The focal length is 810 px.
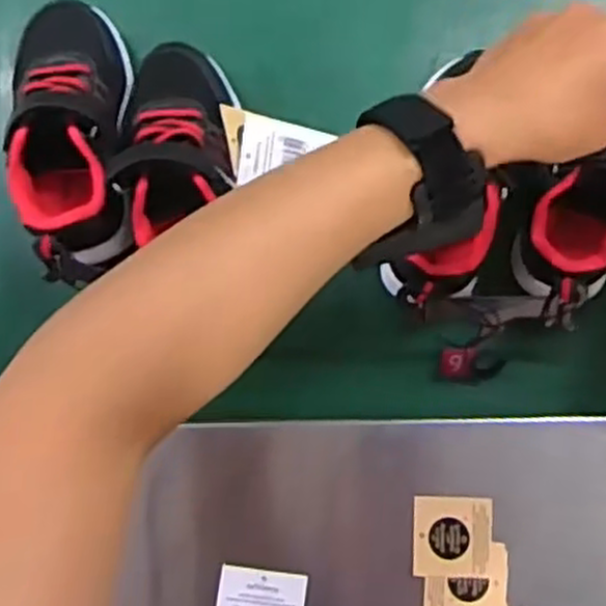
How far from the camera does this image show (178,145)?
45.6cm

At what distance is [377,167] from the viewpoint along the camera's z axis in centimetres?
32.0

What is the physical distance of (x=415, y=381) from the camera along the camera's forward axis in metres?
0.48

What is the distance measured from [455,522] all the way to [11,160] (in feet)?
1.06

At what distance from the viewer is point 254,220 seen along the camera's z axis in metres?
0.31

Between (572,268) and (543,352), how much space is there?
0.261 ft

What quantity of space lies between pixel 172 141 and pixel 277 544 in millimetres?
392

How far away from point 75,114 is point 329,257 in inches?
8.04

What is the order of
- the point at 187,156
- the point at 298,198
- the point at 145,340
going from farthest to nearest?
the point at 187,156
the point at 298,198
the point at 145,340

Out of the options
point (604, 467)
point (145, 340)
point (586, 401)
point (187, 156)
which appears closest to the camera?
point (145, 340)

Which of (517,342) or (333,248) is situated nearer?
(333,248)

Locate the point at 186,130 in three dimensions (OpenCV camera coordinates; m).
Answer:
(-0.064, -0.096, 0.457)

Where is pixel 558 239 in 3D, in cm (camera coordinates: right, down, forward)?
(14.8, -3.7, 45.8)

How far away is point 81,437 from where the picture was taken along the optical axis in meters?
0.27

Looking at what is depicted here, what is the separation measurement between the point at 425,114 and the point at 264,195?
0.239 ft

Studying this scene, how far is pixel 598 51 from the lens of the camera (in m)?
0.35

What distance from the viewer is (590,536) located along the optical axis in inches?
27.29

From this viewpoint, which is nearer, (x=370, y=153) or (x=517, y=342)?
(x=370, y=153)

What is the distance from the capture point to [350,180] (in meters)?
0.32

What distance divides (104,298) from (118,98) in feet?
0.79

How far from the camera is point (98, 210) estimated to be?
1.535 feet

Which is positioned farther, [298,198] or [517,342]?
[517,342]

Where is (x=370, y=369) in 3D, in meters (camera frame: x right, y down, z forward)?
(0.041, 0.040, 0.481)
